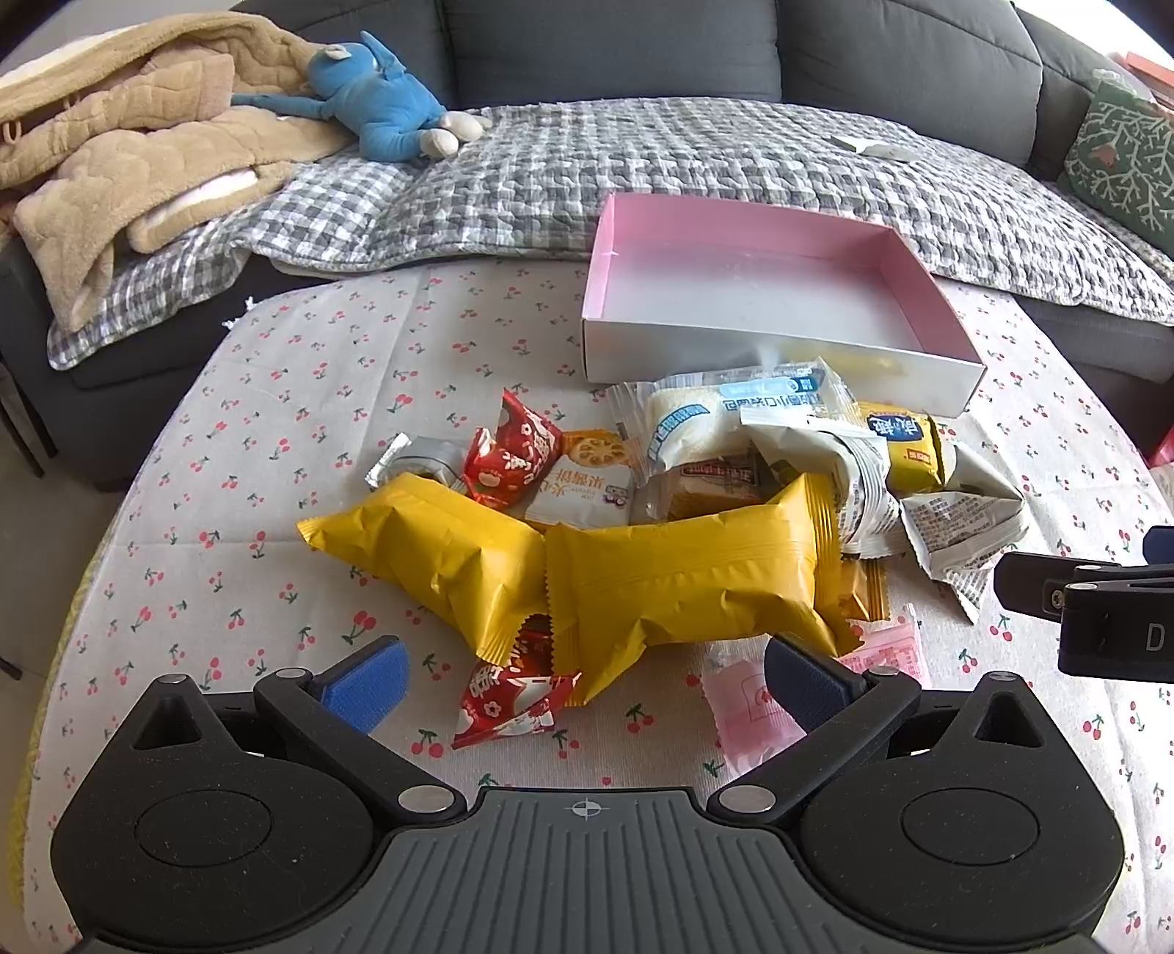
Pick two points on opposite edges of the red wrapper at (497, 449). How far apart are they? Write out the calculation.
Actual size ≈ 3.9 cm
Opposite edges: (474, 433), (540, 479)
Size in the image = √((540 − 474)² + (479 − 433)²) = 80 px
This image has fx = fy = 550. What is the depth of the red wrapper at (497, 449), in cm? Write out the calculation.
Depth = focal length × actual size / size in the image = 550 × 3.9 / 80 = 26.8 cm
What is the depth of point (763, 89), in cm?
71.0
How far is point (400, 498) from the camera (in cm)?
22.2
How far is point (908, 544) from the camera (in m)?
0.22
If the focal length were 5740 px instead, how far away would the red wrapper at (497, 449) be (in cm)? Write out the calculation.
Depth = focal length × actual size / size in the image = 5740 × 3.9 / 80 = 279.8 cm
